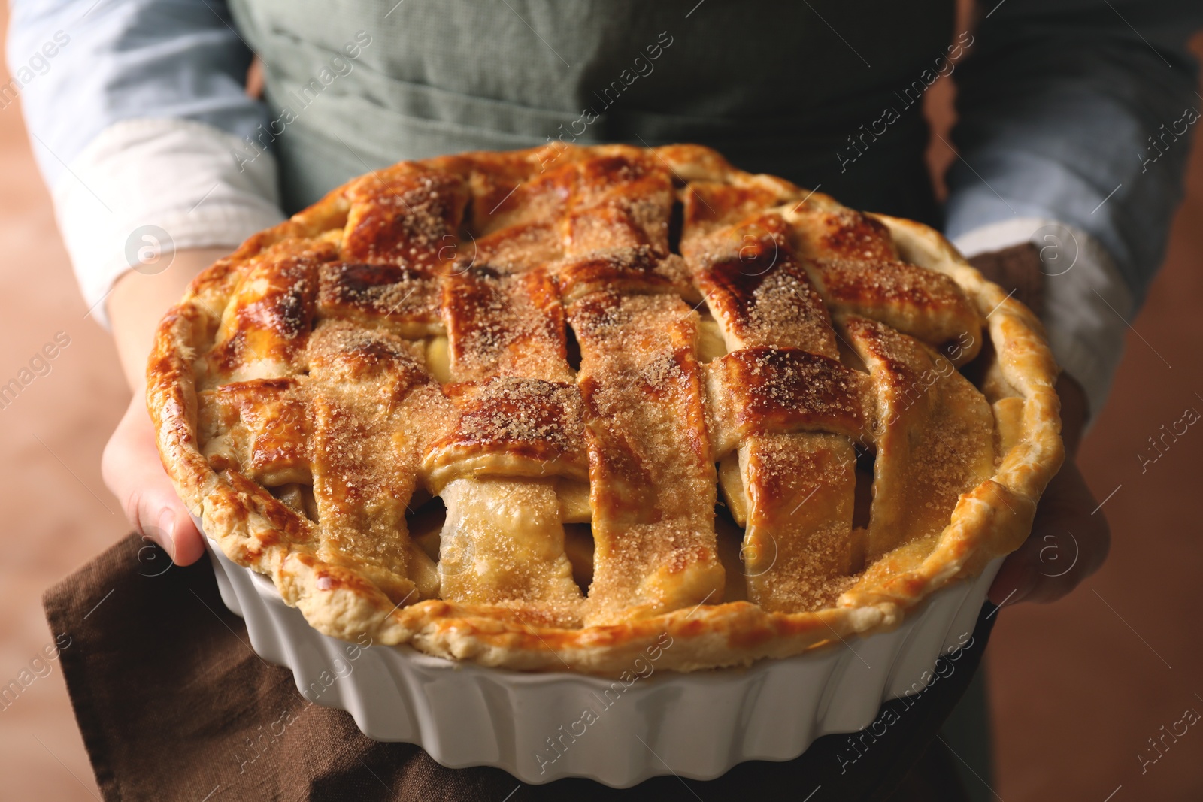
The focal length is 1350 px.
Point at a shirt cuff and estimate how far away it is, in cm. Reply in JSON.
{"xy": [158, 200], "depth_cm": 53.9}
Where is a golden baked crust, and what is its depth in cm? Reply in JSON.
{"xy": [601, 410], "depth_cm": 41.3}
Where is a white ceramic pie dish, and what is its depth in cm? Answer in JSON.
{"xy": [603, 707], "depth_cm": 38.0}
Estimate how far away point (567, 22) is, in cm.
52.8
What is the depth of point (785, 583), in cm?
39.2
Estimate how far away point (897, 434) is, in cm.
41.2
